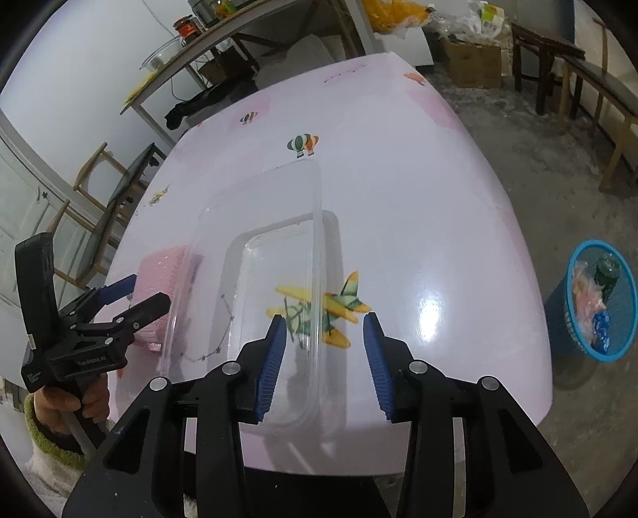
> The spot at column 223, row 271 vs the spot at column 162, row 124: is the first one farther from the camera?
No.
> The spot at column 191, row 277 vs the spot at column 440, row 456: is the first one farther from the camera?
Yes.
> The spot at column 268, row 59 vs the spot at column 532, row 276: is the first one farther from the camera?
Yes.
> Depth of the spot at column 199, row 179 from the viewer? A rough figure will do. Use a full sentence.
The spot at column 199, row 179 is at a depth of 32 centimeters.
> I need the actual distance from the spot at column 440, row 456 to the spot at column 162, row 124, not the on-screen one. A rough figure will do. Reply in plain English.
Straight-line distance, the spot at column 440, row 456 to the spot at column 162, row 124: 176 centimeters.
